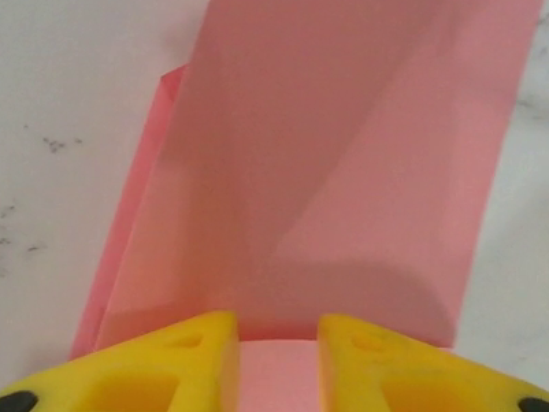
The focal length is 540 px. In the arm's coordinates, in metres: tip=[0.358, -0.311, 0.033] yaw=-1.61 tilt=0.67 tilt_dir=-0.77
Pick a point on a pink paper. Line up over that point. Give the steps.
Pink paper: pixel (322, 173)
Where the gripper would land: (243, 317)
Gap right in the image ≈ 0.019 m
Gap up in the image ≈ 0.029 m
Image right, in the arm's axes = (cos(yaw), sin(yaw)) = (cos(-1.61), sin(-1.61)) = (-0.039, -0.999)
Image up, in the arm's axes = (-sin(yaw), cos(yaw)) = (0.999, -0.039)
Move = gap right × image right + gap up × image up = 0.019 × (-0.039, -0.999) + 0.029 × (0.999, -0.039) = (0.028, -0.020) m
Target = tip + move = (0.358, -0.311) + (0.028, -0.020) = (0.386, -0.331) m
Distance to move = √(0.028² + (-0.020)²) = 0.034 m
Lined up before the move (within 0.02 m)? 0.034 ≥ 0.02, so no
